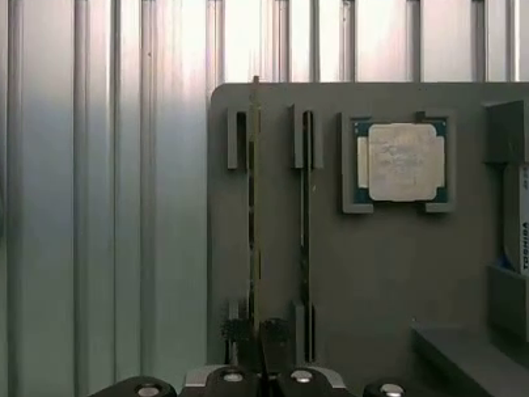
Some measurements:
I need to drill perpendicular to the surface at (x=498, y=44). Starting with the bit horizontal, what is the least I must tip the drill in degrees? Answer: 90°
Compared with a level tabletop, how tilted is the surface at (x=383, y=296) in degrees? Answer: 1°
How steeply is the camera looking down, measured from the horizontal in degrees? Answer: 84°
